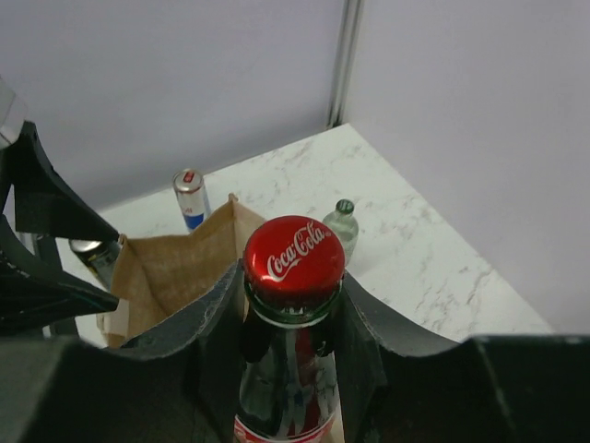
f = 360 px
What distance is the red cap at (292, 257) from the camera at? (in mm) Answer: 107mm
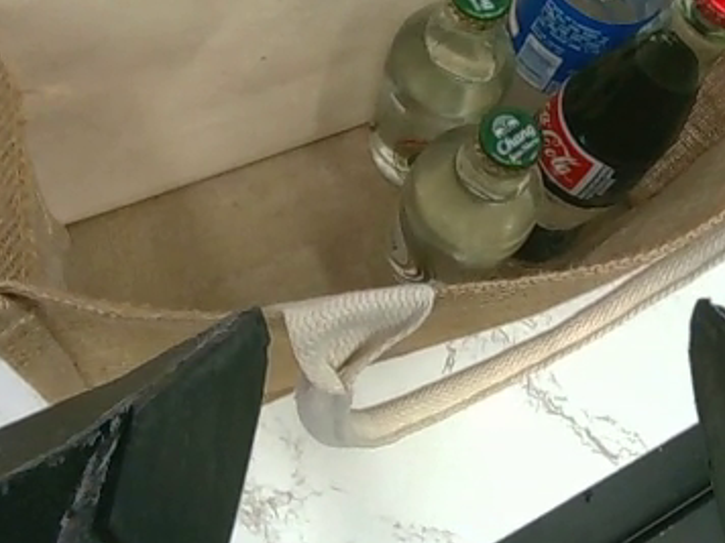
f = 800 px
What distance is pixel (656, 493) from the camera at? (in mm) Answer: 447mm
